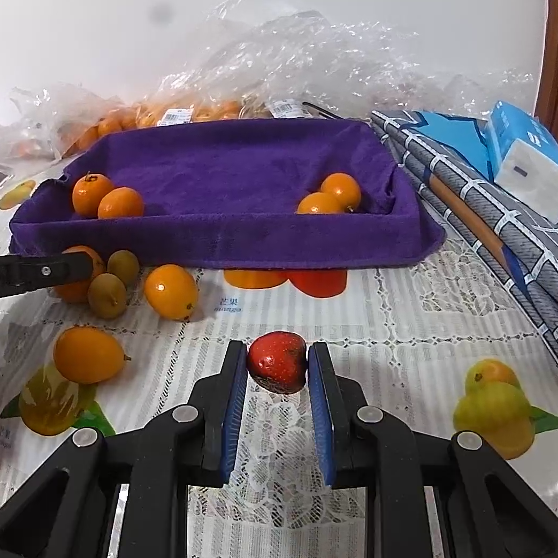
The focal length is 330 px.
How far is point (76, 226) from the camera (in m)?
0.213
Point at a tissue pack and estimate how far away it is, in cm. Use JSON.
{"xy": [530, 167], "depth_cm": 22.8}
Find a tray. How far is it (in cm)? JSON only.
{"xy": [216, 239], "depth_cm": 21.2}
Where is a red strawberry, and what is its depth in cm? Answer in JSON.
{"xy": [277, 370], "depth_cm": 10.9}
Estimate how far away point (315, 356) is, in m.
0.109
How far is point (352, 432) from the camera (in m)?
0.076
